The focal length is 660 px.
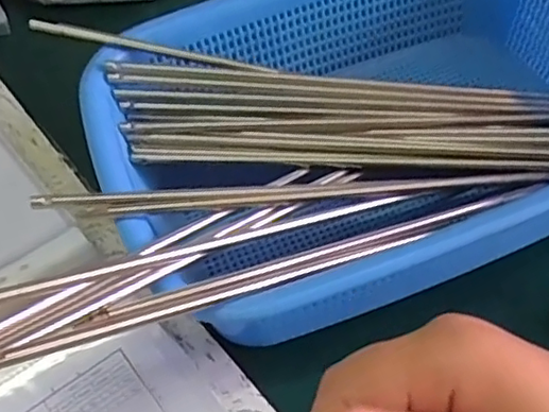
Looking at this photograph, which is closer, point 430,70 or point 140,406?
point 140,406

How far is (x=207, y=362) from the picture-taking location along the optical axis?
12.95 inches

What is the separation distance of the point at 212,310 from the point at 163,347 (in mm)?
56

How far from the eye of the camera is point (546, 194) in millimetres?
356

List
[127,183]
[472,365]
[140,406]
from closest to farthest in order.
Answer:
[472,365]
[140,406]
[127,183]

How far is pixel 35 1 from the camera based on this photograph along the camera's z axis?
0.521 m

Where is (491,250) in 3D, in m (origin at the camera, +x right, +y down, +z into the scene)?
(0.119, 0.024, 0.354)

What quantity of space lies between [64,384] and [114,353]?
0.026 m

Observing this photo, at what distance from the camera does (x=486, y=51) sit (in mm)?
444

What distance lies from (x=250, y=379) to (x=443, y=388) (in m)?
0.154

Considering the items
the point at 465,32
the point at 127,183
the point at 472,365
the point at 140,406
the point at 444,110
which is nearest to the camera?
the point at 472,365

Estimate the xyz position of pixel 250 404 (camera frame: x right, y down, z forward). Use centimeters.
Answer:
(-1.2, 9.6, 31.5)

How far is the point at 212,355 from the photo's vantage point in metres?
0.332

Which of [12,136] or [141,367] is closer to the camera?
[141,367]

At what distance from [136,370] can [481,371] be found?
17.9 cm

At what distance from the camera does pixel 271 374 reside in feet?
1.064

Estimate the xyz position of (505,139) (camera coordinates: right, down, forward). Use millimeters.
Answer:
(133, -38, 374)

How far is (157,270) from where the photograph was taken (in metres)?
0.276

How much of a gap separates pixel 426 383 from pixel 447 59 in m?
0.320

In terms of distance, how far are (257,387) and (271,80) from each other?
175mm

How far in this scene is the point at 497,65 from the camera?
0.445 m

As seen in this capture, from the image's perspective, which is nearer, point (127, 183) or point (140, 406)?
point (140, 406)

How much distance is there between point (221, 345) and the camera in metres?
0.336
